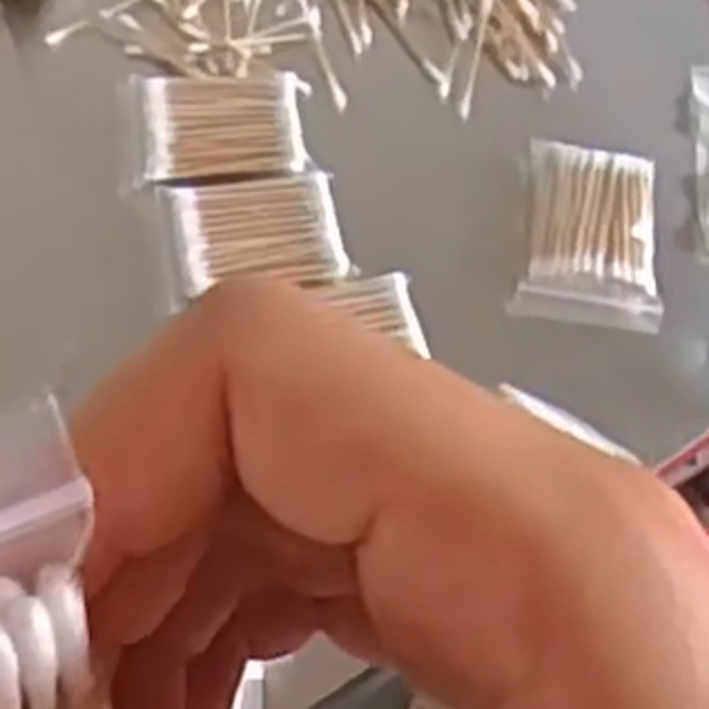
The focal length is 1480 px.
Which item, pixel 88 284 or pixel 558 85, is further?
pixel 558 85

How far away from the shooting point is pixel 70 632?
0.150 metres

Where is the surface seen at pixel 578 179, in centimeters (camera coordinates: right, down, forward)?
(10.4, -8.2, 70.9)

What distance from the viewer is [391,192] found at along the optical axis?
2.366 feet

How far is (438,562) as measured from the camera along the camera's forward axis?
145 mm

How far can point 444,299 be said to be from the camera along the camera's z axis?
2.314 feet

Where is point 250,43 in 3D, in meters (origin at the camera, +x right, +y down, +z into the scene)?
(-0.051, -0.153, 0.727)

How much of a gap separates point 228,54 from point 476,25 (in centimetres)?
12.9

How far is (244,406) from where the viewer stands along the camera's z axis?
14.8 centimetres

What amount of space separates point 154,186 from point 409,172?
0.128 meters

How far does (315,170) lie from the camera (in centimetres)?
69.0

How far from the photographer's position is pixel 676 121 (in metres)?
0.772

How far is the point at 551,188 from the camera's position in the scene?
0.710m

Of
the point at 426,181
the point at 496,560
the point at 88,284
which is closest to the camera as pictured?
the point at 496,560

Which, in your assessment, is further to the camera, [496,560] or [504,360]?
[504,360]

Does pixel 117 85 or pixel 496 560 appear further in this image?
pixel 117 85

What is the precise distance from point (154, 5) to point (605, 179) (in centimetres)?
23.4

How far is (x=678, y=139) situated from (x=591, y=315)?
125mm

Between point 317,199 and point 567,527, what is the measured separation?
54.5cm

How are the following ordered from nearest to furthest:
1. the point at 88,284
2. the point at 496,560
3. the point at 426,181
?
the point at 496,560 → the point at 88,284 → the point at 426,181

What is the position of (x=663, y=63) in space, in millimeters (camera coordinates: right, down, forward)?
(159, -151, 788)

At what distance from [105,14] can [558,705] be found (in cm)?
63.3

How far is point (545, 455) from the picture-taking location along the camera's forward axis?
14.7 centimetres
